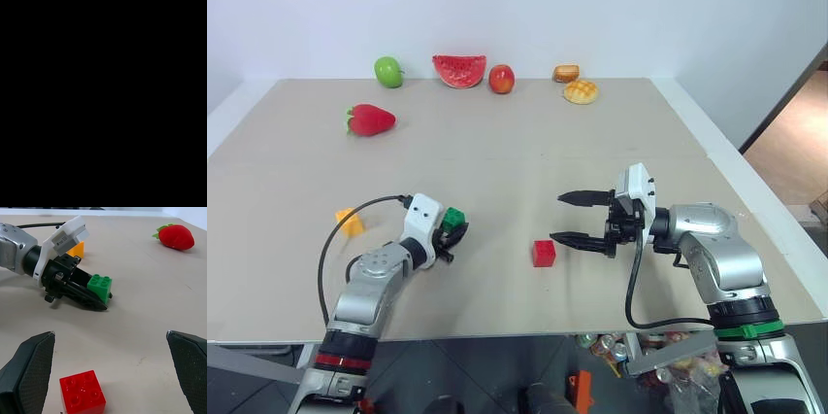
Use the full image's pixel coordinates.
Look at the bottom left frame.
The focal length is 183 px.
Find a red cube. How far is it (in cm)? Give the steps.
Location: (83, 396)
Endpoints: (63, 404), (103, 394)
Apparent size = sqrt((103 - 63)^2 + (404 - 394)^2) = 41 px
True size ≈ 3.1 cm
Depth = focal length * true size / apparent size = 183 * 3.1 / 41 = 13.8 cm
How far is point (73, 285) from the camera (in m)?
0.255
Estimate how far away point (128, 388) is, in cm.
17.8
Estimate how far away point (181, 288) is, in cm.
34.0
